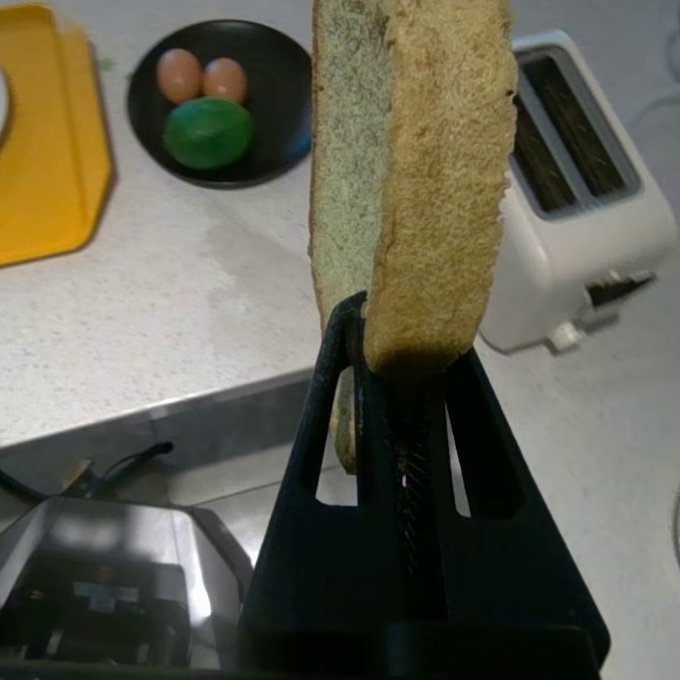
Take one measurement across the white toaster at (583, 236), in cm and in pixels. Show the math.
Physical size ~ 21.3 cm
Endpoints: (570, 347), (601, 89)
Size in pixels = sqrt((601 - 570)**2 + (347 - 89)**2) = 260 px
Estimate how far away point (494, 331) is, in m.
0.574
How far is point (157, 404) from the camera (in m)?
0.580
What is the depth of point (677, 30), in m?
0.701
